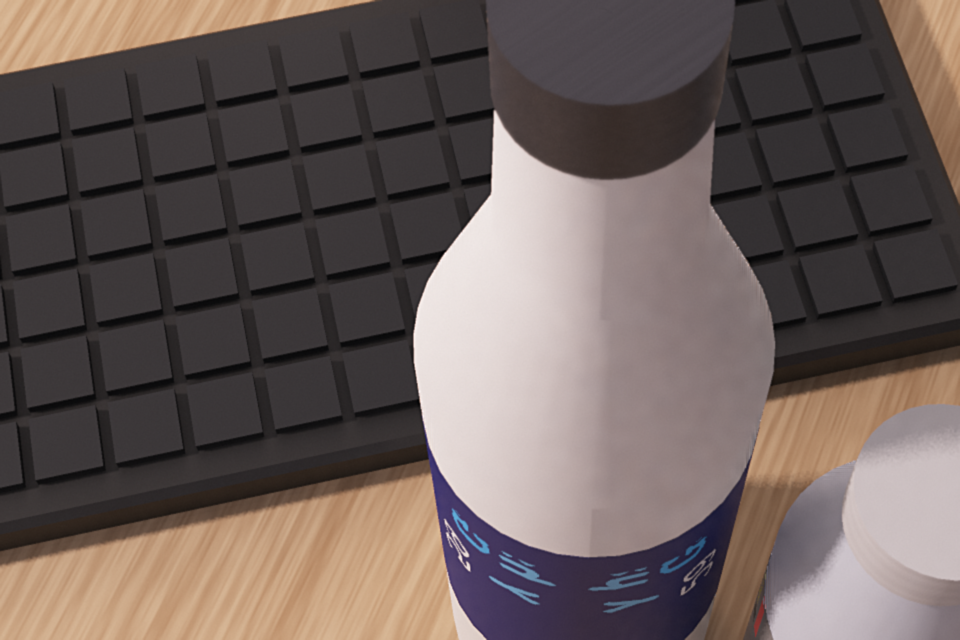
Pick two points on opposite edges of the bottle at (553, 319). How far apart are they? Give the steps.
Actual size ≈ 5.8 cm
Opposite edges: (416, 319), (771, 319)
Size in the image = 771 − 416 = 355 px
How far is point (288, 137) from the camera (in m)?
0.47
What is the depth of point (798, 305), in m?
0.44
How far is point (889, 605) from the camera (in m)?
0.30
